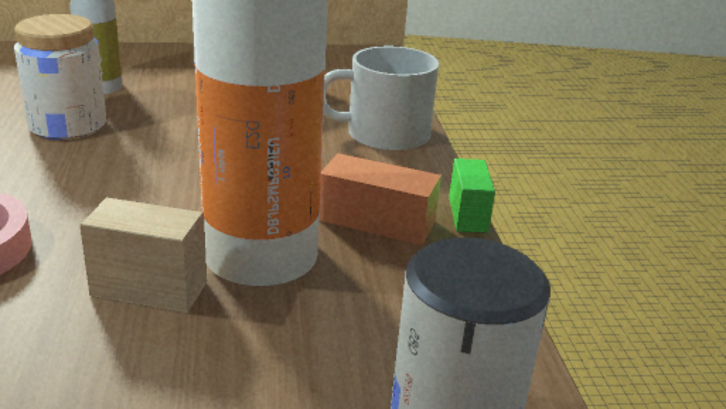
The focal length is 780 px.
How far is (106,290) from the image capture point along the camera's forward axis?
534 millimetres

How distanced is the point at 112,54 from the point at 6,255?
354mm

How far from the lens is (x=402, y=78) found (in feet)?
2.428

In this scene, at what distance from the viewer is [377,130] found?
769mm

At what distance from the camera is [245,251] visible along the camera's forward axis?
54.9 cm

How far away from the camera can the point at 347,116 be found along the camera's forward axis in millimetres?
790

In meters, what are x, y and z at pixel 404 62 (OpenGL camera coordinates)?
(0.043, 0.148, -0.816)

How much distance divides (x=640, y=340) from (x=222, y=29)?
163.1 cm

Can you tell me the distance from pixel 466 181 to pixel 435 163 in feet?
0.392

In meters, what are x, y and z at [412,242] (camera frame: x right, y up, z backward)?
(0.040, -0.031, -0.629)

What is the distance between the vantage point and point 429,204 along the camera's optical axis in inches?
24.28

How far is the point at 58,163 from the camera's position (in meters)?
0.708

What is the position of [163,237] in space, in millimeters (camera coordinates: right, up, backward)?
(-131, -21, -503)

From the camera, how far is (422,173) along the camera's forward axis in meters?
0.639

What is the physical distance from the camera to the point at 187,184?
689 millimetres
